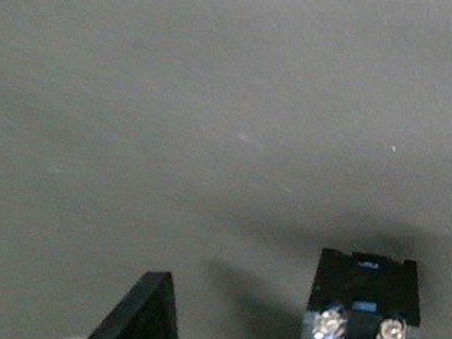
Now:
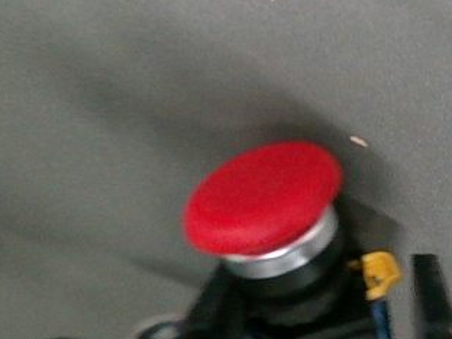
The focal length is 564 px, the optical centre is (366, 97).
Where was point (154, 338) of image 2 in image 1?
on the gripper
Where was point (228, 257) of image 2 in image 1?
moved
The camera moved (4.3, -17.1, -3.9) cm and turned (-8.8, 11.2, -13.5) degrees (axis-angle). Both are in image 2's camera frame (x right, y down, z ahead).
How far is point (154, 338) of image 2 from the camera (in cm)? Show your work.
Same point in image 1: it moves with the camera, so can't triangulate
Estimated depth ≈ 11.5 cm
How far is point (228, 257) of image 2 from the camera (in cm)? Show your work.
Same point in image 1: it moved, so can't triangulate
Estimated depth ≈ 12.9 cm
